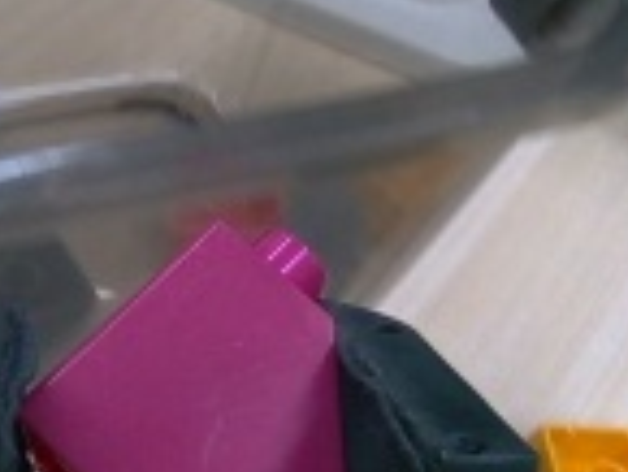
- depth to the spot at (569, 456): 0.262 metres
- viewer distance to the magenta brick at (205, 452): 0.093 metres
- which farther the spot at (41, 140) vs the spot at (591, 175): The spot at (591, 175)
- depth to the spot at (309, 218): 0.195 metres
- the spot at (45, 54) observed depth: 0.330 metres
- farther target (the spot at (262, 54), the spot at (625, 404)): The spot at (262, 54)
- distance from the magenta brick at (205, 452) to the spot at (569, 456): 0.188 metres
